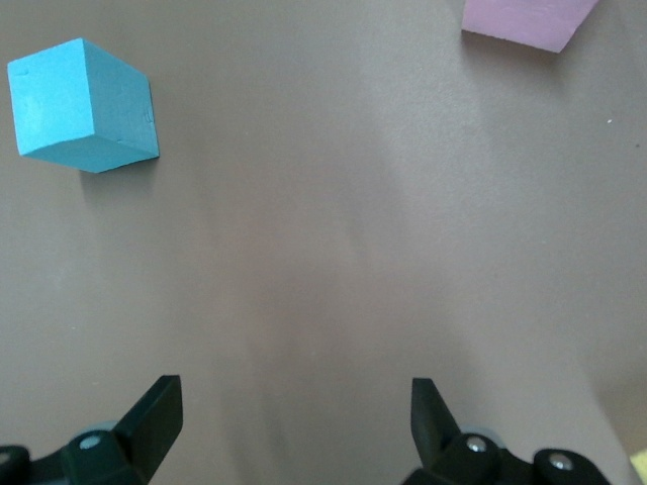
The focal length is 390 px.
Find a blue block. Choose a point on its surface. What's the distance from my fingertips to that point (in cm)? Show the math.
Where the fingertips would meet: at (300, 386), depth ~ 16.4 cm
Blue block: at (82, 103), depth ~ 23.6 cm
Forward = object depth - fingertip depth = 23.6 - 16.4 = 7.2 cm
Right of the fingertips ~ -13.8 cm
Down from the fingertips ~ -14.5 cm
Straight-line distance = sqrt(forward**2 + right**2 + down**2) = sqrt(7.2**2 + (-13.8)**2 + (-14.5)**2) = 21.3 cm
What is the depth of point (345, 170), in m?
0.26
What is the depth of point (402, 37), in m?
0.25
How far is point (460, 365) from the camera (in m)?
0.23
